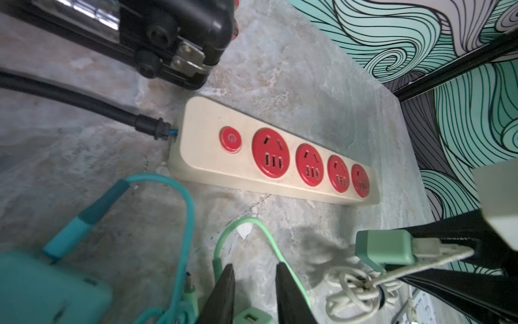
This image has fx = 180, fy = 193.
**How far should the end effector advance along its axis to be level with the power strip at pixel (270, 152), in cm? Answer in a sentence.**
The approach depth from the fingertips to the power strip at pixel (270, 152) is about 6.6 centimetres.

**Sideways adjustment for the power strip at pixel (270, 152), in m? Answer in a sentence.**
The side-to-side move that centers the gripper on the power strip at pixel (270, 152) is 0.011 metres to the right.

